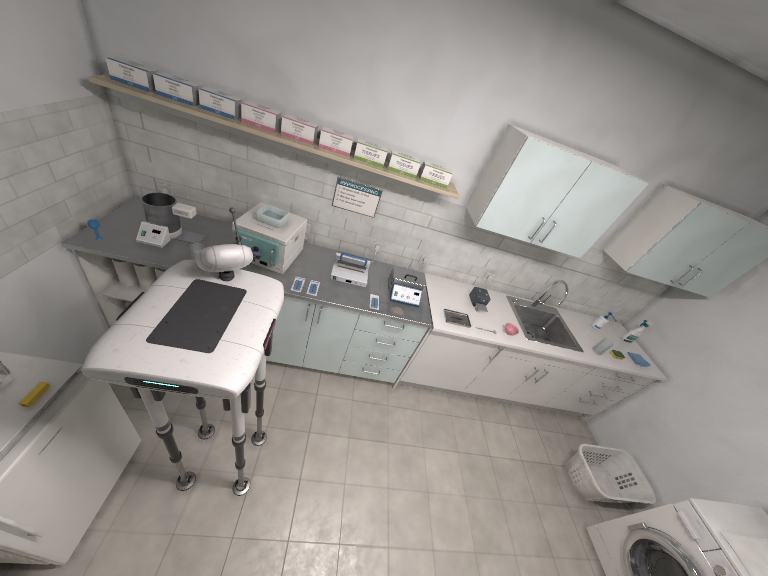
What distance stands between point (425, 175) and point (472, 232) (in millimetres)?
659

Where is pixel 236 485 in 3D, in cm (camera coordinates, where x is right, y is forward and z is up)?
(-87.3, 169.0, -116.8)

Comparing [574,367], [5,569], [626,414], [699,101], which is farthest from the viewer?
[626,414]

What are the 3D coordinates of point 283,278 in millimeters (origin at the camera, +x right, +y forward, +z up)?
(-660, 1875, 62)

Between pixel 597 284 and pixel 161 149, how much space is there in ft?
11.359

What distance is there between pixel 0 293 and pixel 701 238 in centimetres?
388.4

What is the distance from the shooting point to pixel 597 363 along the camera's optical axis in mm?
2233

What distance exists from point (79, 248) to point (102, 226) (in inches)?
8.55

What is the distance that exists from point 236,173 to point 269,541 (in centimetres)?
223.6

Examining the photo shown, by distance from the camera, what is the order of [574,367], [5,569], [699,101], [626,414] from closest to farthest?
[5,569]
[699,101]
[574,367]
[626,414]

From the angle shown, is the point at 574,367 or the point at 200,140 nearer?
the point at 200,140

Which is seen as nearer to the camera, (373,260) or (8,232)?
(8,232)

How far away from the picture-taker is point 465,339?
2.104 metres

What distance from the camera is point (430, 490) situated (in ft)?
6.729

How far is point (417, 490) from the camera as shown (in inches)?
79.75

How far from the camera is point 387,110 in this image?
1.663 metres

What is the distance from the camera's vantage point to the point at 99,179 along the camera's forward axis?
170.8cm

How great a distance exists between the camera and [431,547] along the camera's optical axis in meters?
1.812

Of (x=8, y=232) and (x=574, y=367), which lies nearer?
(x=8, y=232)

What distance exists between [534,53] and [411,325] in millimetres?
1685

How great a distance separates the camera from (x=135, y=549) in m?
1.443

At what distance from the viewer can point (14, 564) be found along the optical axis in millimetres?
1304

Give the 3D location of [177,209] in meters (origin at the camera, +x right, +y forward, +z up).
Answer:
(-1.245, 1.723, 0.473)
